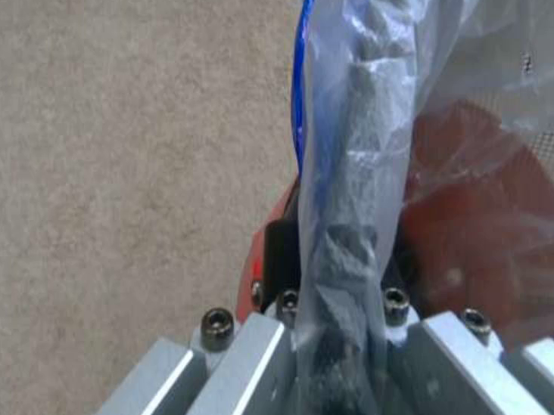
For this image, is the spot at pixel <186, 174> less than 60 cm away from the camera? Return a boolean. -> True
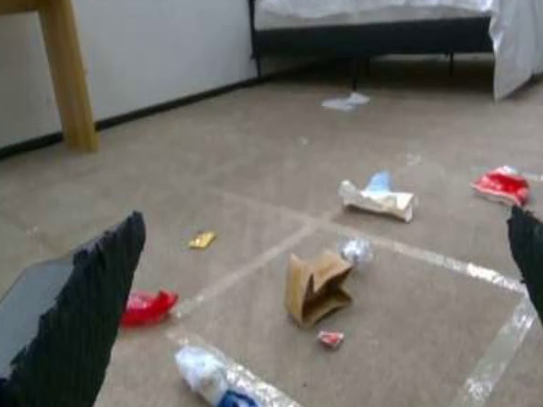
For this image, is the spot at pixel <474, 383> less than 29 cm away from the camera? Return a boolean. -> False
